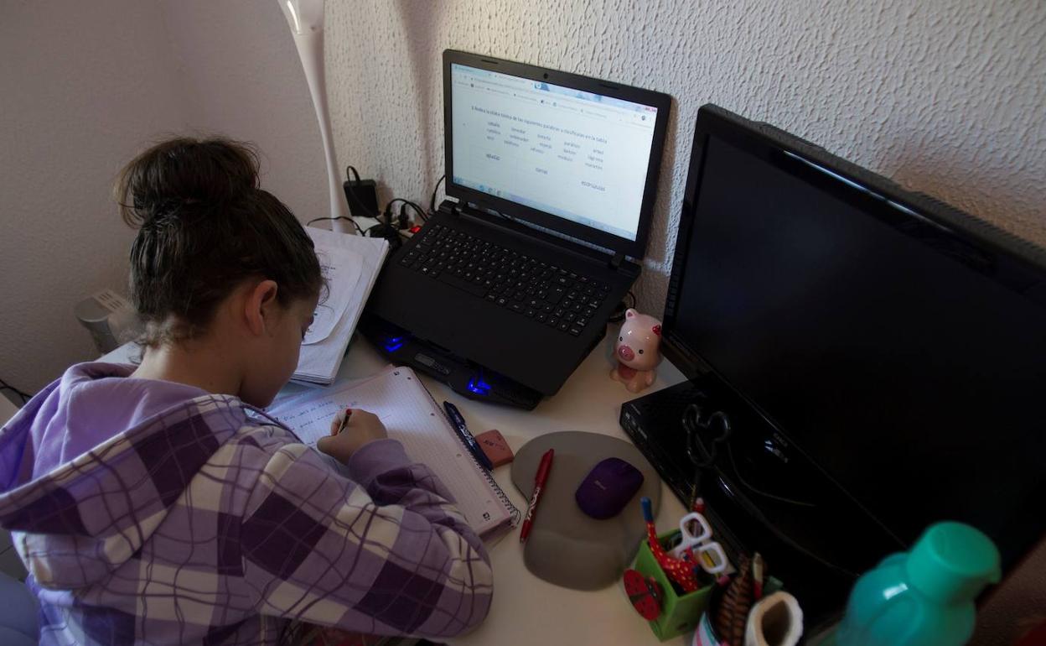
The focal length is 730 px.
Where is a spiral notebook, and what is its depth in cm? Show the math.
Location: (411, 433)
Edges: (307, 393), (518, 510)
Size in pixels = √((518 − 307)² + (510 − 393)²) = 241 px
Actual size ≈ 29.4 cm
Distance from the camera = focal length × actual size ÷ size in pixels = 730 × 29.4 ÷ 241 = 89.1 cm
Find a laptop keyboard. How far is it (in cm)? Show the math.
Location: (506, 278)
Edges: (416, 245), (598, 308)
Size in pixels = √((598 − 416)² + (308 − 245)²) = 193 px
Actual size ≈ 27.0 cm
Distance from the camera = focal length × actual size ÷ size in pixels = 730 × 27.0 ÷ 193 = 102.1 cm
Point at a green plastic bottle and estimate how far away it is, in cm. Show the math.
Location: (920, 591)
Edges: (825, 644), (994, 545)
Size in pixels = √((994 − 825)² + (644 − 545)²) = 196 px
Actual size ≈ 14.3 cm
Distance from the camera = focal length × actual size ÷ size in pixels = 730 × 14.3 ÷ 196 = 53.3 cm
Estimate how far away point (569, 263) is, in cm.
102.9
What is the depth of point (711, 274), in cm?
81.0
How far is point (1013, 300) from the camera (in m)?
0.541
